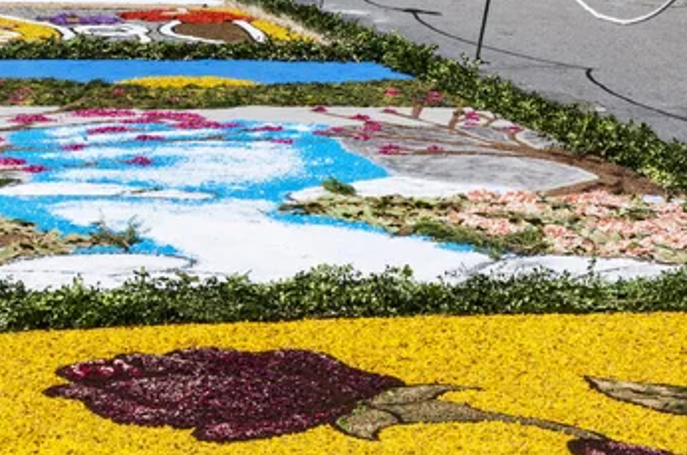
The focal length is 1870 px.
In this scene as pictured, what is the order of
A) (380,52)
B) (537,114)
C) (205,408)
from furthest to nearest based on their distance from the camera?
(380,52)
(537,114)
(205,408)

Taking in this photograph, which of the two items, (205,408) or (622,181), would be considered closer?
(205,408)

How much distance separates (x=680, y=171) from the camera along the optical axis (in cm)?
730

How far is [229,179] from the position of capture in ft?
22.8

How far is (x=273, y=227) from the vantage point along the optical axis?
6.21 m

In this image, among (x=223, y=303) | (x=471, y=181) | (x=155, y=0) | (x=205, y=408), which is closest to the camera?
(x=205, y=408)

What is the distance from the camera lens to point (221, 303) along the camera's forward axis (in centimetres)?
506

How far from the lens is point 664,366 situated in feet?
15.5

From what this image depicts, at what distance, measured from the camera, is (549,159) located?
754cm

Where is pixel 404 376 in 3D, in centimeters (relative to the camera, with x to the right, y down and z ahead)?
(15, 36, 453)

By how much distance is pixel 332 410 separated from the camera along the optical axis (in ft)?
13.9

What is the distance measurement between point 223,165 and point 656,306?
7.79ft

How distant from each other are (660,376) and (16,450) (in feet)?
5.35

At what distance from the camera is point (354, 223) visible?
6.32 meters

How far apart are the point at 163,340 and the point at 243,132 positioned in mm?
3205

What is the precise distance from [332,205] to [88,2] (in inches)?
253

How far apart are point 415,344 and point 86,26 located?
6998mm

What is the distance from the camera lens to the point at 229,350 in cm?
470

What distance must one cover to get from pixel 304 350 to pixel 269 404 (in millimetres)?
474

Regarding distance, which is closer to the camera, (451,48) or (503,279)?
(503,279)

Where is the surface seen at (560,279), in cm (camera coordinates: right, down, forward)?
(64, 15, 552)

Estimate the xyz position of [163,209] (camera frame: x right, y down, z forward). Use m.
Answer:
(-0.62, -0.06, 6.41)

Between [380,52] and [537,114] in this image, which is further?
[380,52]
